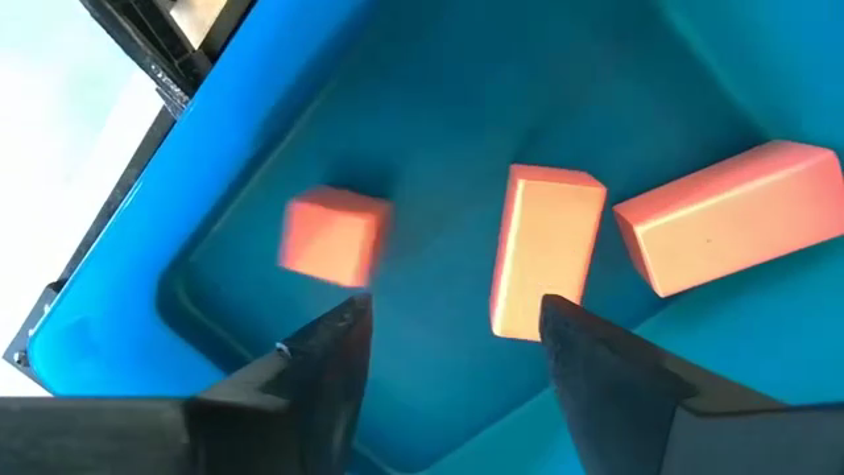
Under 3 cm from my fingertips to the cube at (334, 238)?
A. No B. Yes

A

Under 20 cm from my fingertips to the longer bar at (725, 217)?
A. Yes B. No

A

